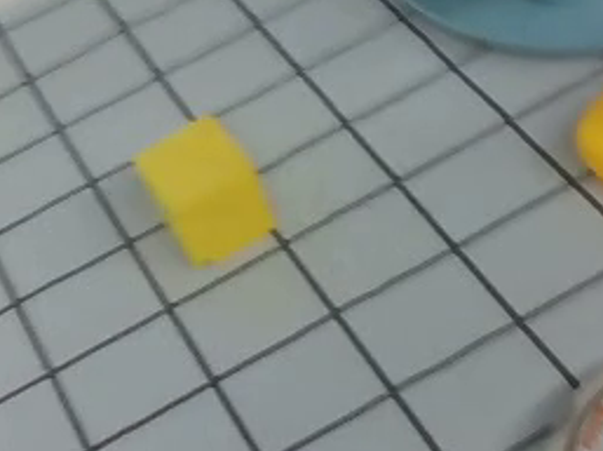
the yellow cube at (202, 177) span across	3.6cm
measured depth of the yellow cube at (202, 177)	51.2cm
